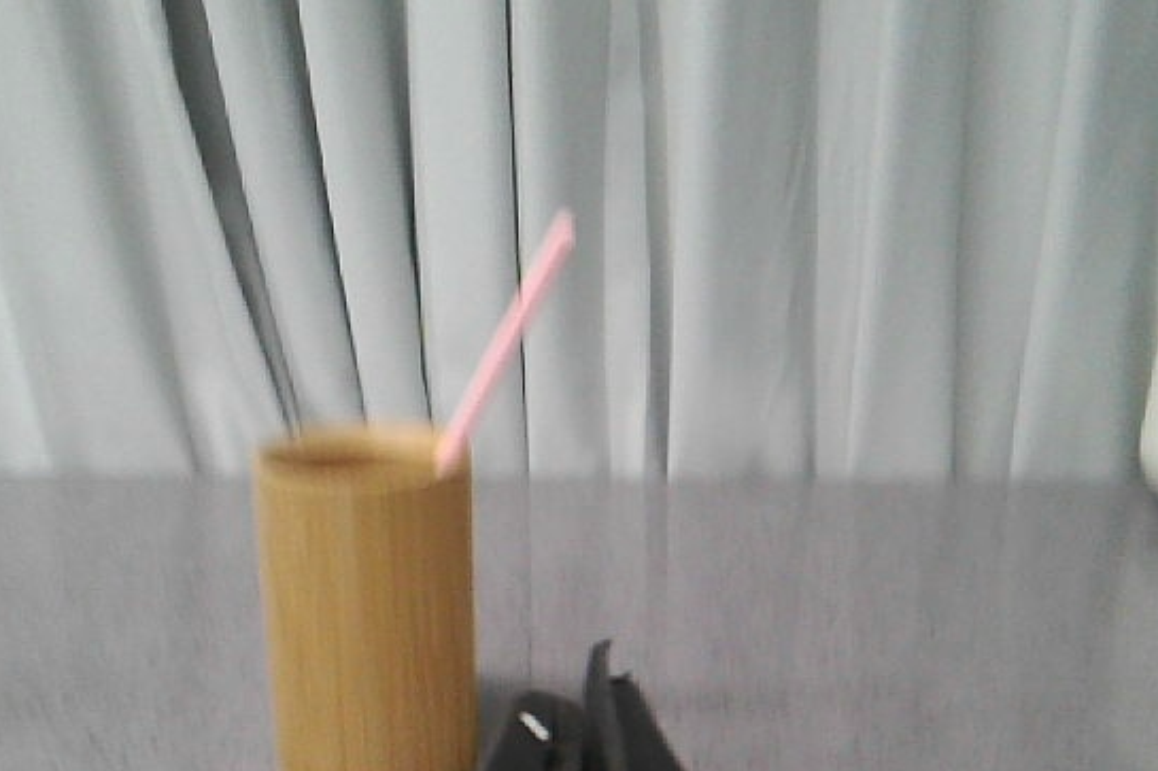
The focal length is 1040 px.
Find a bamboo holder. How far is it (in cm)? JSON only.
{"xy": [364, 536], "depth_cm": 36.2}
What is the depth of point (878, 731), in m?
0.45
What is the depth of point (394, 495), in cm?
36.1
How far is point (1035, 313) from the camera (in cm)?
74.9
